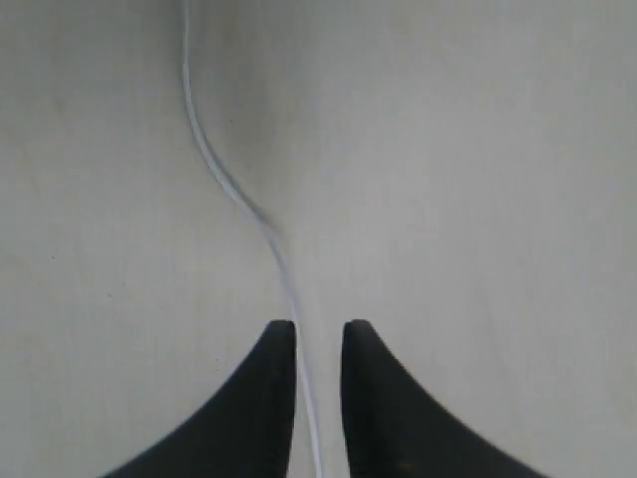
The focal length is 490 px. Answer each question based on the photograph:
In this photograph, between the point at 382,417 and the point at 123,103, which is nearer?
the point at 382,417

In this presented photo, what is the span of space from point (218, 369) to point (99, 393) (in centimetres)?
3.6

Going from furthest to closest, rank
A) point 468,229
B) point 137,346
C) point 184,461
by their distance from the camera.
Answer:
point 468,229 → point 137,346 → point 184,461

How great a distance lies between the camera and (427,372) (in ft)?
0.57

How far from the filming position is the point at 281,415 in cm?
8.8

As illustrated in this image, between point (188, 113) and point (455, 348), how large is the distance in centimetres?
12.5

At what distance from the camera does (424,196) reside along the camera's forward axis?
18.2cm

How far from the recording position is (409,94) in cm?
18.7

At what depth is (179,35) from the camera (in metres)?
0.17

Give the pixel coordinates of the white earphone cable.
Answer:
[214, 170]

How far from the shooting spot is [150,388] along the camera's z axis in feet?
0.51

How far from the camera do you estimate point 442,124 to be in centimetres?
18.8

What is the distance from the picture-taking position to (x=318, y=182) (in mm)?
175

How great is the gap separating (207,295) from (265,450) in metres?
0.10

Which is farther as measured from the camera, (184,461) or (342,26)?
(342,26)

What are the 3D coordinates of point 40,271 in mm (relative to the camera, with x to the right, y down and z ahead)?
(-85, 16, 152)

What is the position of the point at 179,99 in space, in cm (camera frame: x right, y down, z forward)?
(-4.7, -4.1, 16.9)

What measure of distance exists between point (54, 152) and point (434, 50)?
141 millimetres
